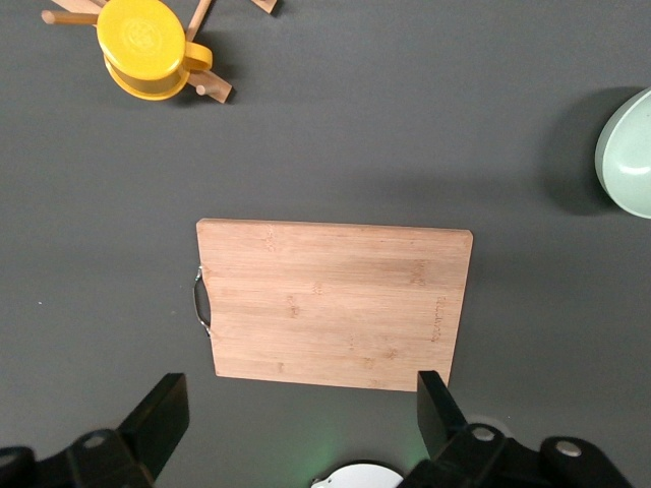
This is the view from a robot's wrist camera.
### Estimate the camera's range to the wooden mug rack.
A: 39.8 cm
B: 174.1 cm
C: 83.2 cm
A: 39.8 cm

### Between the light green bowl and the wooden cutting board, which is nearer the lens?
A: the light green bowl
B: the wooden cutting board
A: the light green bowl

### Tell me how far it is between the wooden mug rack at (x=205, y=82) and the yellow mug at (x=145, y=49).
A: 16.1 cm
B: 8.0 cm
B: 8.0 cm

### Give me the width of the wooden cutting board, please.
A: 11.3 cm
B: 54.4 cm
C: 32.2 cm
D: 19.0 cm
C: 32.2 cm

